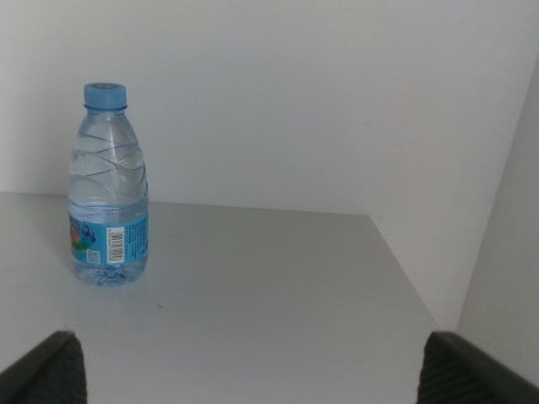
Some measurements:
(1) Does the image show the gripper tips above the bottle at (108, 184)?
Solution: No
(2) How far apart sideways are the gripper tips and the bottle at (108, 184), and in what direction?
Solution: Left by 10.6 centimeters
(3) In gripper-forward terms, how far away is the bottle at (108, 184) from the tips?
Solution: 33.9 centimeters
